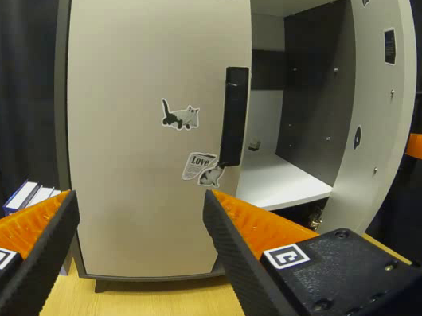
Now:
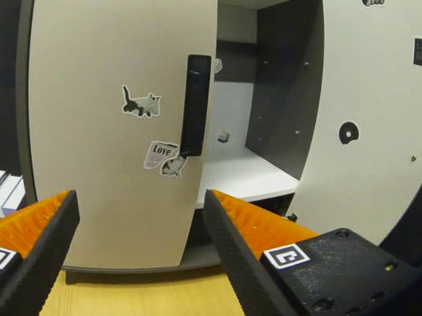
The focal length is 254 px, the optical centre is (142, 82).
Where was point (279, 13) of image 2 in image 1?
[306, 20]
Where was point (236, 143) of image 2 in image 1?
[266, 151]
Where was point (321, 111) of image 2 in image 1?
[353, 116]
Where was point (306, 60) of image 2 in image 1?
[334, 67]
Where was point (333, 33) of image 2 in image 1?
[360, 39]
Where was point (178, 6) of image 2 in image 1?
[213, 18]
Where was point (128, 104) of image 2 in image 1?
[167, 117]
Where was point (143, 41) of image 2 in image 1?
[181, 54]
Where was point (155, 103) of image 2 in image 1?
[194, 116]
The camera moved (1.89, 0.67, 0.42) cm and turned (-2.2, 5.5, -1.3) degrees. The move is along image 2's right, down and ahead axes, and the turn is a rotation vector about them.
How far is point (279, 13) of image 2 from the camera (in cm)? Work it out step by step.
In image 1: (306, 20)
Lens distortion: too large to triangulate
Depth ≈ 53.6 cm
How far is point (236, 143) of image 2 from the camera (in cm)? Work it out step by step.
In image 1: (266, 151)
Lens distortion: too large to triangulate
Depth ≈ 69.2 cm
